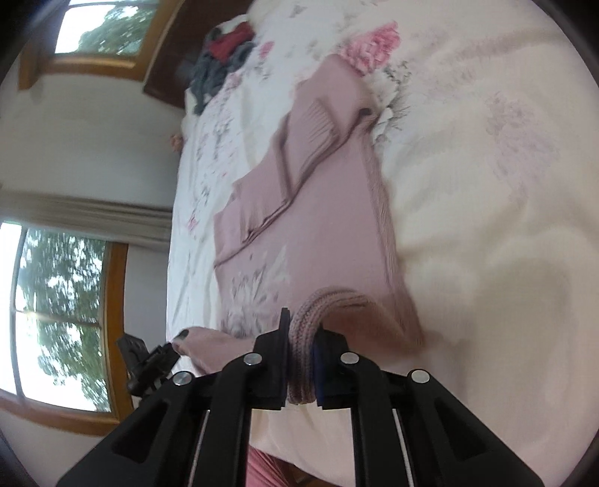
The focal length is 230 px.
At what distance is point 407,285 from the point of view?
167 millimetres

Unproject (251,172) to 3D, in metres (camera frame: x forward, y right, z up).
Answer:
(0.441, -0.099, 0.168)

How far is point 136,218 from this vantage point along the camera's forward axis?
1.356 metres

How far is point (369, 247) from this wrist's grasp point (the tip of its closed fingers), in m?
0.101

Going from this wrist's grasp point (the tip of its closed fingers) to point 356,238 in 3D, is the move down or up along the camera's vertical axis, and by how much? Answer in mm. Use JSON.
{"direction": "up", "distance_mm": 51}

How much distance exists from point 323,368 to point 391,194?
0.529 feet

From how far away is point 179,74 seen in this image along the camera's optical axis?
1208 millimetres

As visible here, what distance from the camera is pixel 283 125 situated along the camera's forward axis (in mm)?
366

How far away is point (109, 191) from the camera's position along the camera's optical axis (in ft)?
4.270

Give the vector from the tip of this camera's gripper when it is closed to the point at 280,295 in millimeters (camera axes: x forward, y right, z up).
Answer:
(179, -27, -19)

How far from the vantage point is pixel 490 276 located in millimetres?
116

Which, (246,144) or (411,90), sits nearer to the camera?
(411,90)

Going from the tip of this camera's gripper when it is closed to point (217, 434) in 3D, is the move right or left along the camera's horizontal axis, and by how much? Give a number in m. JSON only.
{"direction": "left", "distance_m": 0.022}

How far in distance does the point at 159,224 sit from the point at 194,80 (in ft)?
3.372

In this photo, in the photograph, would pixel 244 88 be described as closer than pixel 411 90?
No

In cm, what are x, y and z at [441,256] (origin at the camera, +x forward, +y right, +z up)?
(14.8, 10.6, -0.1)

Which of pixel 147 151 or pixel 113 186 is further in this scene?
pixel 147 151

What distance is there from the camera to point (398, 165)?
0.595 ft

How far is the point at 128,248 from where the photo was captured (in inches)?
53.73

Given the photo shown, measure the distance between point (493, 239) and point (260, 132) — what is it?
500 mm

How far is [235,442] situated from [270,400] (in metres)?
0.024

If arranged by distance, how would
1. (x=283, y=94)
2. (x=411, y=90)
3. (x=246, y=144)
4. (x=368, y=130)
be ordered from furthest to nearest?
(x=246, y=144)
(x=283, y=94)
(x=368, y=130)
(x=411, y=90)

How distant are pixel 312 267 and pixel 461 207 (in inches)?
6.77

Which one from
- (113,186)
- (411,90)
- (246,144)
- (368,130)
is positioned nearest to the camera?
(411,90)

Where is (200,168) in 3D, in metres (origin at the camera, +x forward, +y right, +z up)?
(0.863, -0.421, 0.364)

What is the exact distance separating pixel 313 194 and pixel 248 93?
1.851 feet

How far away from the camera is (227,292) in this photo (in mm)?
475
